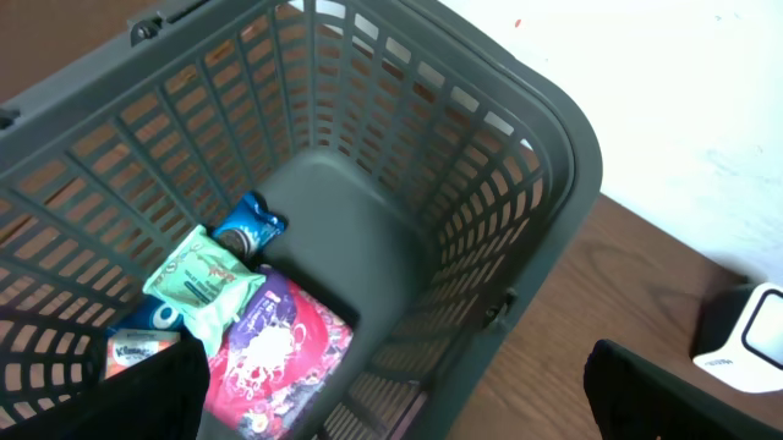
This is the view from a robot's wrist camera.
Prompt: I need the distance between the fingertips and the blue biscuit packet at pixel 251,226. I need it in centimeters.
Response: 38.0

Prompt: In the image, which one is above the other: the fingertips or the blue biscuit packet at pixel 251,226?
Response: the blue biscuit packet at pixel 251,226

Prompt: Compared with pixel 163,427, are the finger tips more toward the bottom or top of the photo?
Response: top

